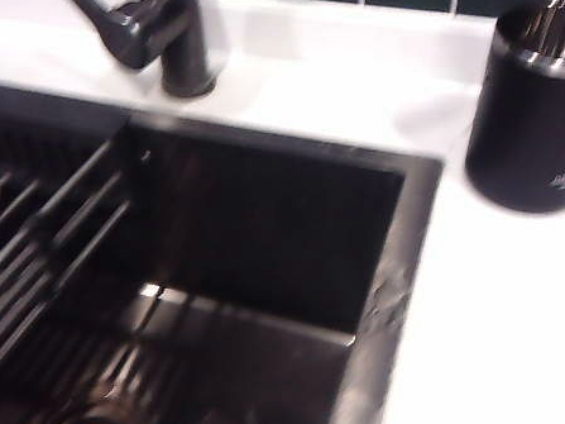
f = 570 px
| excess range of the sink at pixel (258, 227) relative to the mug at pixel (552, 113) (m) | 0.17 |
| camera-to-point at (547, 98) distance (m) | 0.32 |
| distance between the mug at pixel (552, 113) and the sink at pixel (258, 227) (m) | 0.26 |
